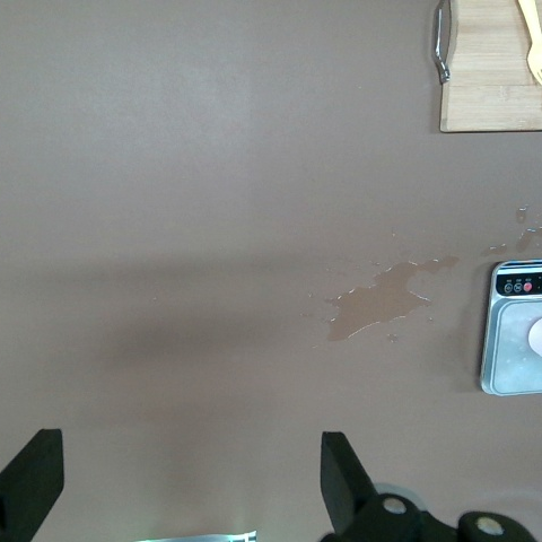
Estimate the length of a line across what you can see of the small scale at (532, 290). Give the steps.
True size ≈ 19.7 cm
Opposite edges: (529, 261), (529, 393)
Apparent size = 393 − 261 = 132 px
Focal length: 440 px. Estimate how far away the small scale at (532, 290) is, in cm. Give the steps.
Depth = focal length × true size / apparent size = 440 × 19.7 / 132 = 65.7 cm
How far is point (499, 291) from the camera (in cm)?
61.3
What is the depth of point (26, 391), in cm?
60.0
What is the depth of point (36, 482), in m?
0.130
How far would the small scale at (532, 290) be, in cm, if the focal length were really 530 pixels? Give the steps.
Depth = focal length × true size / apparent size = 530 × 19.7 / 132 = 79.1 cm
